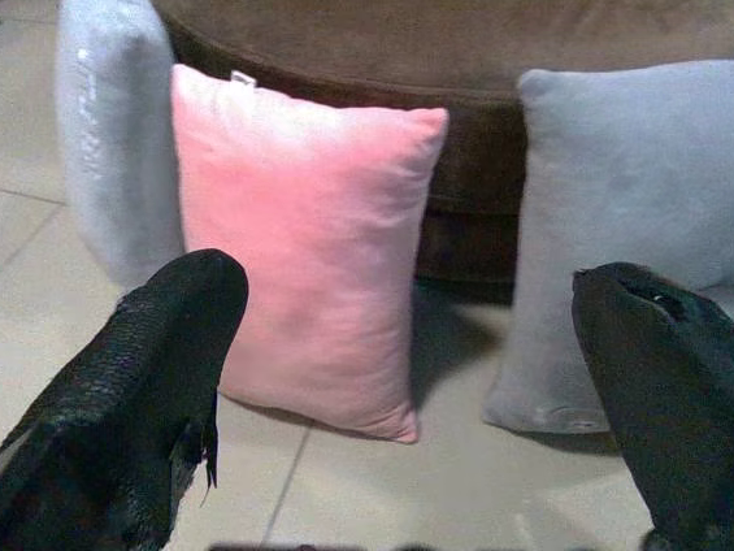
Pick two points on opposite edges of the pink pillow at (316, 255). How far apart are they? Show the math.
Actual size ≈ 22.4 cm
Opposite edges: (188, 243), (413, 265)
Size in the image = √((413 − 188)² + (265 − 243)²) = 226 px
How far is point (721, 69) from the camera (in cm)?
37.4
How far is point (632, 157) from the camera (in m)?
0.359
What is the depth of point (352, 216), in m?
0.443
